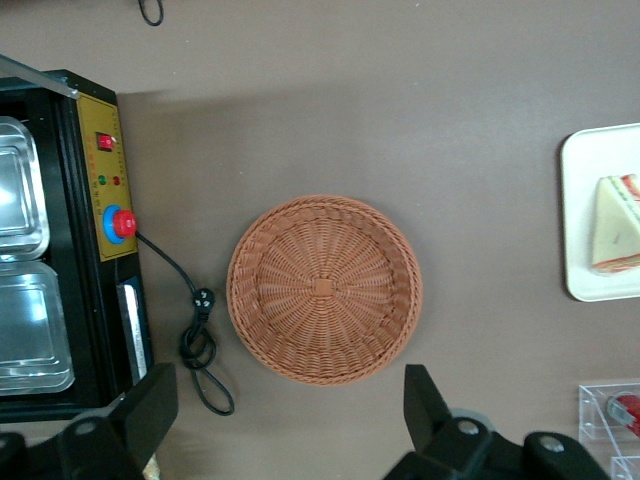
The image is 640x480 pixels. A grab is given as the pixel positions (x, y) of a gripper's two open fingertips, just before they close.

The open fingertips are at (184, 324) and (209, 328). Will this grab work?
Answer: Yes

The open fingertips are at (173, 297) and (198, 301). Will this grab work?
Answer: No

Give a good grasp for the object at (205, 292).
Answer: [[179, 326], [212, 328]]

